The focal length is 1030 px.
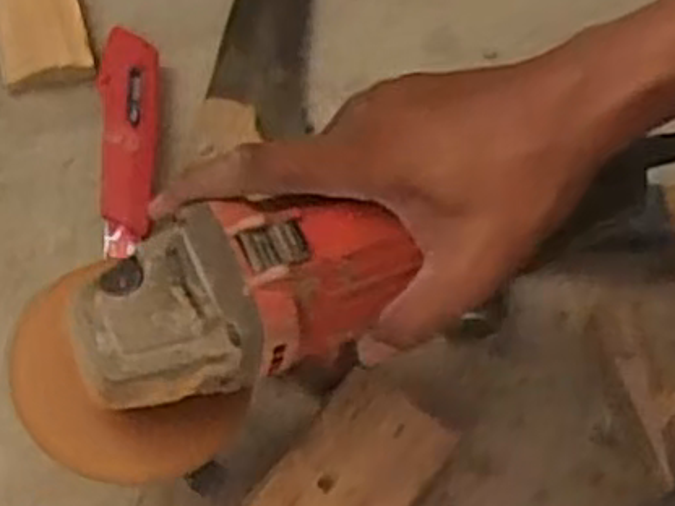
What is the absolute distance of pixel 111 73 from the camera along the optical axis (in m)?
0.57

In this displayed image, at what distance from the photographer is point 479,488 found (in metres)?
0.51

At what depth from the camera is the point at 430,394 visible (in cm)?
52.4

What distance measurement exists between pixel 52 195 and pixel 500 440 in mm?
271

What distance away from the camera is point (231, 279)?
0.37 metres

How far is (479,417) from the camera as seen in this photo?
521mm

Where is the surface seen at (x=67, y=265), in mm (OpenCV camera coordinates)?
(-144, 7, 539)

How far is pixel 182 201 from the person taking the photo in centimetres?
38.8

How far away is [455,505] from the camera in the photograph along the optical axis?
50.4 cm

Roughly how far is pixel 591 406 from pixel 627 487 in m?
0.04

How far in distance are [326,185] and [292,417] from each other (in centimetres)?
16.6

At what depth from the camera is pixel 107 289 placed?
381mm

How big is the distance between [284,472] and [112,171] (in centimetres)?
19.5

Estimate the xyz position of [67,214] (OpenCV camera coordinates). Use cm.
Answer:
(-14.6, -2.0, 55.1)

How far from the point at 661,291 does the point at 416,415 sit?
0.17 meters

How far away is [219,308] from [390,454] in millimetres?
139

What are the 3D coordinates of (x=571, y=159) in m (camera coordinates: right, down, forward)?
(0.082, -0.032, 0.378)

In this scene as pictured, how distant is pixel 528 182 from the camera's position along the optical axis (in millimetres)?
379
